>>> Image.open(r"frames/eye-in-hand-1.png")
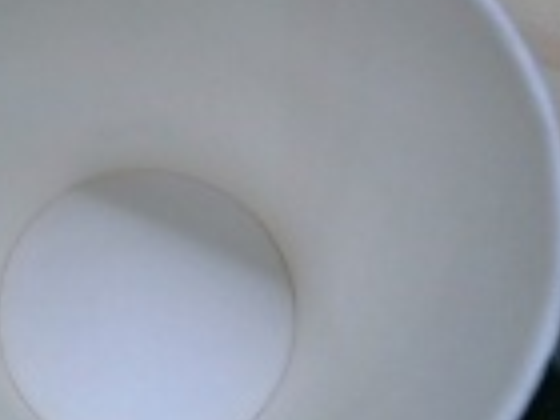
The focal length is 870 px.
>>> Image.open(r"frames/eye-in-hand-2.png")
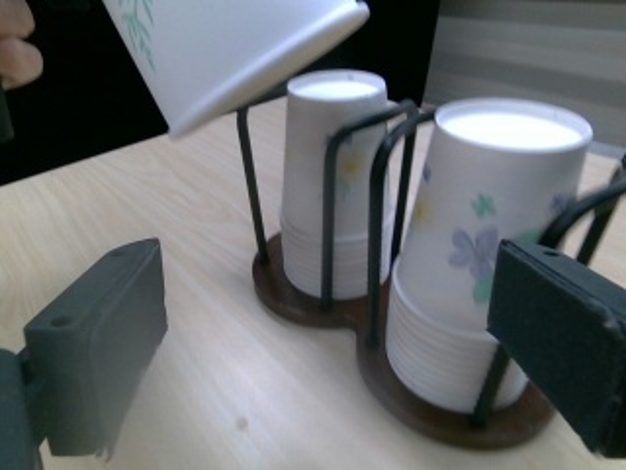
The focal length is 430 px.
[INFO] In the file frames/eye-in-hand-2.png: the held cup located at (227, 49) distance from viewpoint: 10.4 cm
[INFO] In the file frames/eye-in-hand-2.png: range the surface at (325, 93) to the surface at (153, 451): 19.9 cm
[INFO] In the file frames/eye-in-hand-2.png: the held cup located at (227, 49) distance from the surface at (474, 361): 15.7 cm
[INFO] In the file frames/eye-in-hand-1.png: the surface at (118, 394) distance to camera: 12.1 cm
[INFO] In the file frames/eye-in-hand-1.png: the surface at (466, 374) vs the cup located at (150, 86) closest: The surface at (466, 374)
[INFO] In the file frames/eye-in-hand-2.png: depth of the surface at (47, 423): 6.0 cm
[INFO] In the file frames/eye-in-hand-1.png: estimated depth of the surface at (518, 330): 7.5 cm
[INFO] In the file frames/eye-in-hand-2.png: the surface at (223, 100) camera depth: 10.8 cm
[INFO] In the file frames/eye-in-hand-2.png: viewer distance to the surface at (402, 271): 20.1 cm
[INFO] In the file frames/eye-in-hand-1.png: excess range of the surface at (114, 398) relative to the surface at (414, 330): 3.1 cm
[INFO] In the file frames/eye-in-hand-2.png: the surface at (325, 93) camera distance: 22.0 cm
